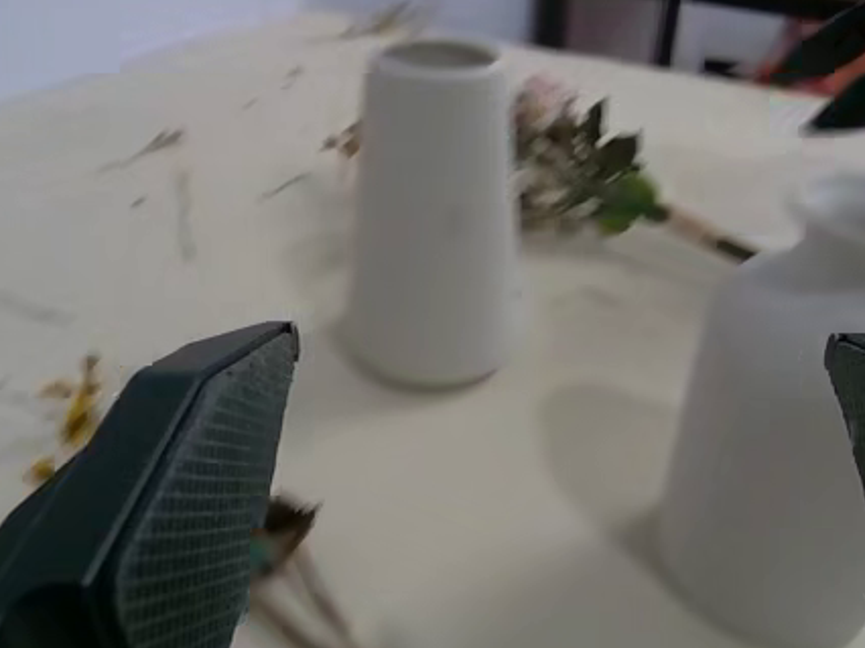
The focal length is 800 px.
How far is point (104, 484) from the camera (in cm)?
6.4
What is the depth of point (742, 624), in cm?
22.5
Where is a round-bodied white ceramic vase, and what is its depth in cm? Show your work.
Position in the image: (431, 321)
Opposite edges: (358, 213), (514, 213)
Size in pixels = 514 - 358 = 156 px
Physical size ≈ 5.7 cm
Distance from the camera = focal length * physical size / size in pixels = 800 * 5.7 / 156 = 29.2 cm
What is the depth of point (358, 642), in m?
0.22
